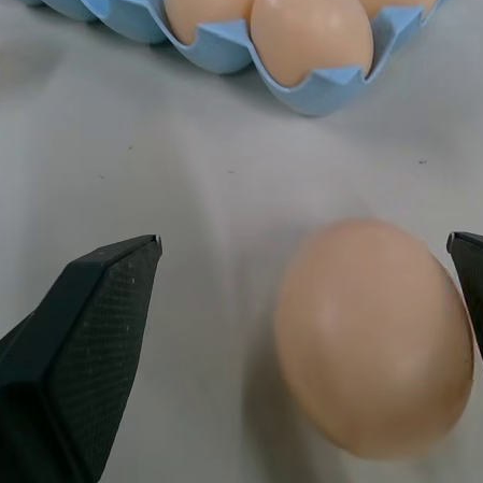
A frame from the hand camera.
How far off is the egg at <372, 331> from whoever took this picture? Reply in plain English.
I'd say 78 millimetres.
will need to grip the egg at <372, 331>, how wide is it
Reply in plain English.
About 39 millimetres.
